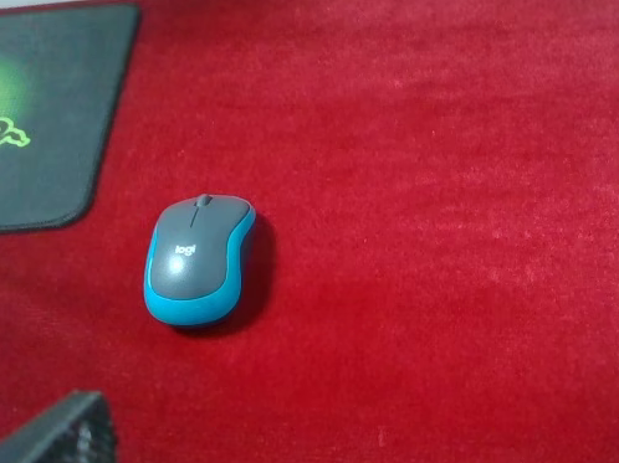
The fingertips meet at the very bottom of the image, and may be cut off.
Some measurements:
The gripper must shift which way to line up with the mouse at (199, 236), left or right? To grasp the mouse at (199, 236), the jaws have to slide left.
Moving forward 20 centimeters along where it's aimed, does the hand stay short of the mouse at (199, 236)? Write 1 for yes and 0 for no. 1
